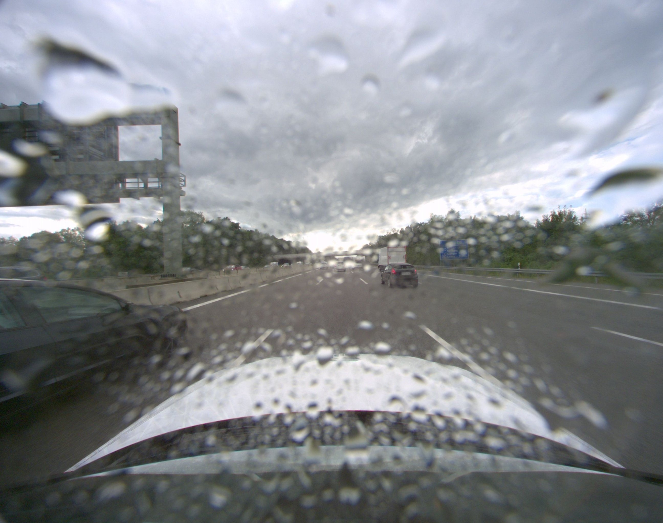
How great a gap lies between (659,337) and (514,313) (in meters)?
2.67

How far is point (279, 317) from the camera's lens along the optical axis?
7210 mm

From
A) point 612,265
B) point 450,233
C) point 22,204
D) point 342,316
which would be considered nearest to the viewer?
point 342,316

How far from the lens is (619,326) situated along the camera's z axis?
5572 millimetres

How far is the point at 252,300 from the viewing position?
10836 mm

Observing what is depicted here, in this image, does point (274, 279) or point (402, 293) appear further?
point (274, 279)

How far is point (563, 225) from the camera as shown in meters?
30.9

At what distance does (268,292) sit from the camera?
525 inches

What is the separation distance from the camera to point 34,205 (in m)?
15.1

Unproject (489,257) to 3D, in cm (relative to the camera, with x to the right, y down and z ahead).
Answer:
(2793, -54, 4524)

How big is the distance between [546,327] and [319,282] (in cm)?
1574

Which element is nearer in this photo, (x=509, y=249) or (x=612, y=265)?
(x=612, y=265)

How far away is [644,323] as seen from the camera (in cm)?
586

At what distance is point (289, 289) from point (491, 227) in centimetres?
5259

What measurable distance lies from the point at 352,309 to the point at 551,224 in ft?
120

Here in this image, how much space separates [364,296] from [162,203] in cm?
1134

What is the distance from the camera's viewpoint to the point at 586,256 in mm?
27330

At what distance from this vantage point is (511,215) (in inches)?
1951

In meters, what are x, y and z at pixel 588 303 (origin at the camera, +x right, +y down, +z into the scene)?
(8.66, 1.47, 8.51)

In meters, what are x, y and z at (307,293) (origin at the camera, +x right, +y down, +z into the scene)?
(-1.52, 1.71, 12.88)

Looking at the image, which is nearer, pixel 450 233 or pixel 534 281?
pixel 534 281

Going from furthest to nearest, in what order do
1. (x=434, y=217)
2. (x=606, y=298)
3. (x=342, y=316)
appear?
1. (x=434, y=217)
2. (x=606, y=298)
3. (x=342, y=316)

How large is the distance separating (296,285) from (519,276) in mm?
19489
